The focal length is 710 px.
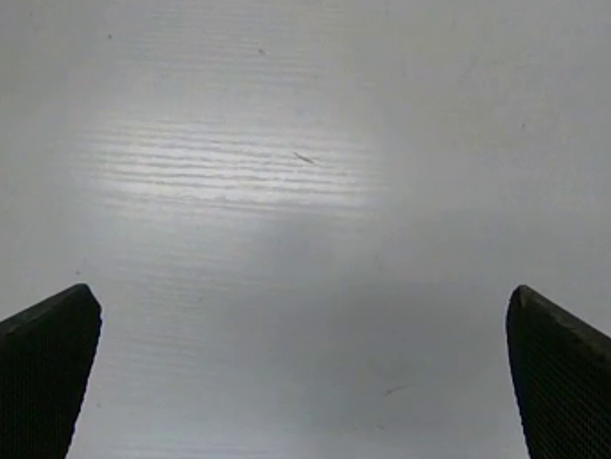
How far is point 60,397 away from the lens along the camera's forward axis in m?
0.13

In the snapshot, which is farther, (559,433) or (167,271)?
(167,271)

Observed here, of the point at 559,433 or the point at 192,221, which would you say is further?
the point at 192,221

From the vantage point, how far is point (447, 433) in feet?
1.20

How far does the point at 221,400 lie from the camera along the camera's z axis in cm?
36.3

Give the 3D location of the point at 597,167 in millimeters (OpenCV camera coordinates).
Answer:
(153, -32, 364)

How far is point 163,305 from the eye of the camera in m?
0.36

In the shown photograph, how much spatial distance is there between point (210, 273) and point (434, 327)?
0.389 feet

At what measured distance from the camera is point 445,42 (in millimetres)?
363

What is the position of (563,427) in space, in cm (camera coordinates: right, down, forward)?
(4.1, 3.1, 11.0)

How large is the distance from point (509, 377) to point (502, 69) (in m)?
0.16

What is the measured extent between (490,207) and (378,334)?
0.288ft

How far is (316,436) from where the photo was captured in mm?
364

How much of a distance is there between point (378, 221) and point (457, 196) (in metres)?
0.04

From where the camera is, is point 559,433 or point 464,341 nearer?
point 559,433

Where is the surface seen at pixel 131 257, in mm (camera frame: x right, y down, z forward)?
(-89, 14, 363)

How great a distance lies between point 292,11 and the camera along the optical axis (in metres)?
0.36

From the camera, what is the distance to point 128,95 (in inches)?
14.26

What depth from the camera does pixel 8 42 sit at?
36.2 cm

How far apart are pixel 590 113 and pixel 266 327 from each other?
7.98 inches

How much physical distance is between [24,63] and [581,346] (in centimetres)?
33.3
